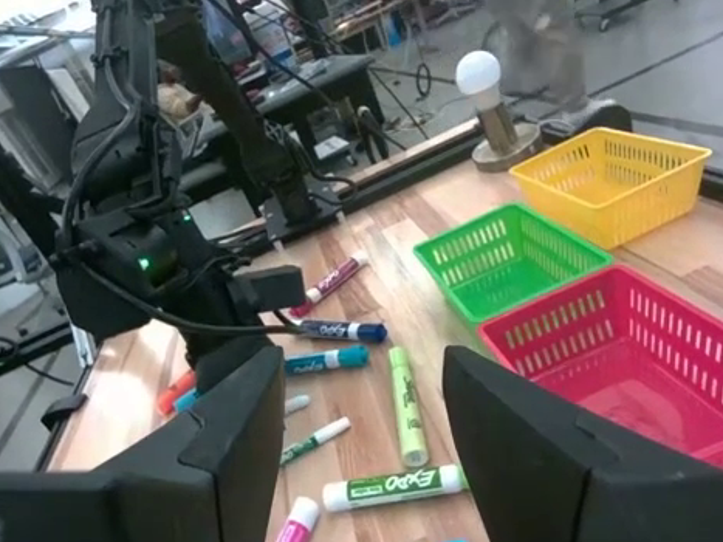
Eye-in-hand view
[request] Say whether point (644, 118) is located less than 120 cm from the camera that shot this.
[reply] No.
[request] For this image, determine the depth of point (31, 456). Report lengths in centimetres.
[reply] 203.3
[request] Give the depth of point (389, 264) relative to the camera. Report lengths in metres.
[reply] 0.617
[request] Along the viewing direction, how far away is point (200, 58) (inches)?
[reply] 22.0
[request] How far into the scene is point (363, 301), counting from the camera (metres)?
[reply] 0.567
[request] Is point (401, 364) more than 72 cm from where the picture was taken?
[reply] No.
